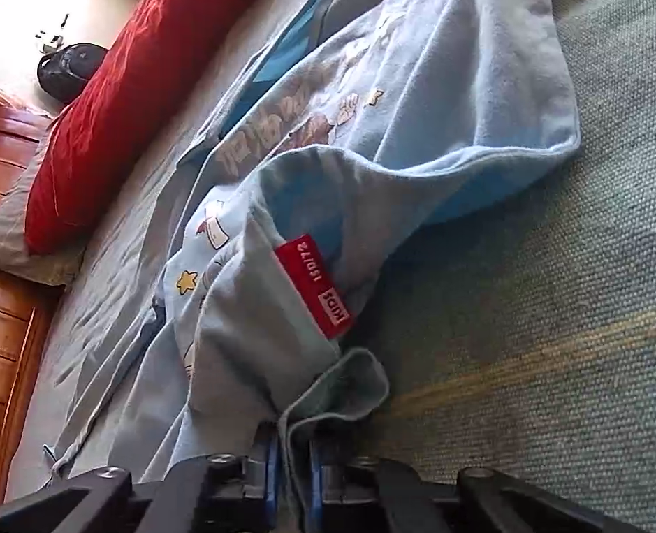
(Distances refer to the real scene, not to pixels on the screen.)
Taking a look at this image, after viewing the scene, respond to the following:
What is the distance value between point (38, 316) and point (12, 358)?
0.474ft

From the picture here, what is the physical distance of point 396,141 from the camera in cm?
17.1

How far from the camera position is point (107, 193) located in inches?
39.64

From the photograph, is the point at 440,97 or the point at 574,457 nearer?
the point at 574,457

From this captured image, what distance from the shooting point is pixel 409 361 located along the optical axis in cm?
14.7

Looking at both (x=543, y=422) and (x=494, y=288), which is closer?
(x=543, y=422)

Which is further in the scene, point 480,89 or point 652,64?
point 480,89

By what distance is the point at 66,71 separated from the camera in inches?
67.94

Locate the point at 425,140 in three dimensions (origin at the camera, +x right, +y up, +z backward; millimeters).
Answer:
(32, 42, -167)

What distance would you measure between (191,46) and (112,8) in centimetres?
201.9

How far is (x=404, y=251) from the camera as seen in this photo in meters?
0.160

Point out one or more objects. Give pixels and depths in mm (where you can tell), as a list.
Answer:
- shirt (381, 116)
- red label (313, 284): 131 mm
- grey pillow (18, 247): 1233 mm

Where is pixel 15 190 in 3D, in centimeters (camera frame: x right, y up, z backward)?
(-92.7, 24.9, -134.7)

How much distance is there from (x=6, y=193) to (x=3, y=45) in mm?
867

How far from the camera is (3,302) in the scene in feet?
4.121

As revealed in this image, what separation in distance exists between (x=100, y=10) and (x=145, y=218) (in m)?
2.172

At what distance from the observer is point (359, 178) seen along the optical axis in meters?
0.128

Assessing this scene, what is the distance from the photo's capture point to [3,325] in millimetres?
1233
